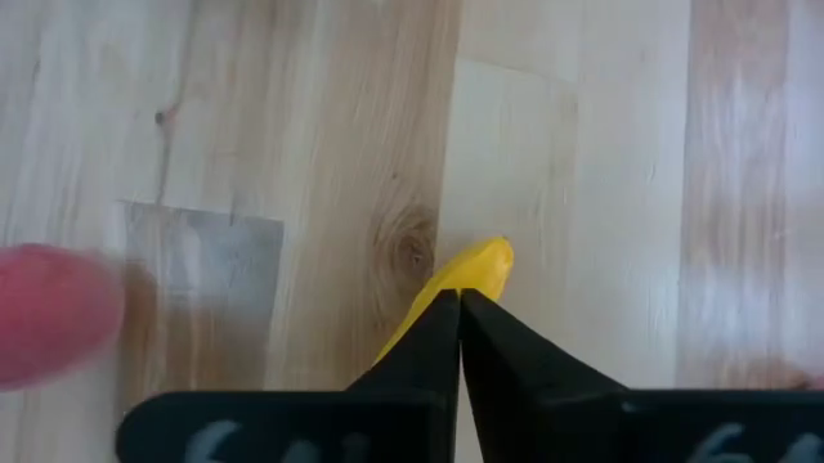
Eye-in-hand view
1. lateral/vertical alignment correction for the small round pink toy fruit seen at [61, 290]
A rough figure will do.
84 millimeters to the left; 15 millimeters up
